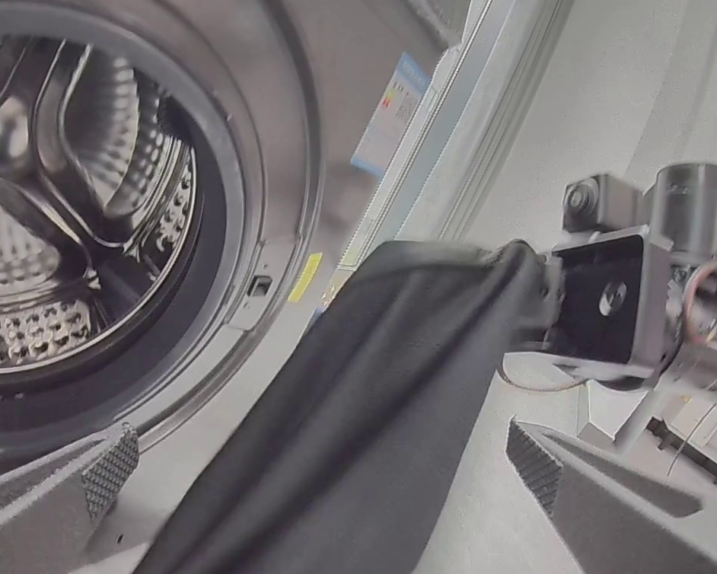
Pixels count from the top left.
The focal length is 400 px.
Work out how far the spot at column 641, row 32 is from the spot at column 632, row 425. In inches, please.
84.3 in
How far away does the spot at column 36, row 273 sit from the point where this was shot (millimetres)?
430 mm
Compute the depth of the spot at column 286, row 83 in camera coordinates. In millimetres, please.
245 mm
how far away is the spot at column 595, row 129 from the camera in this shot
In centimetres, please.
201.3 cm
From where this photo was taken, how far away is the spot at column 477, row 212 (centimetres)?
238.2 cm
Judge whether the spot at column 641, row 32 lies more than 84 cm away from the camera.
yes
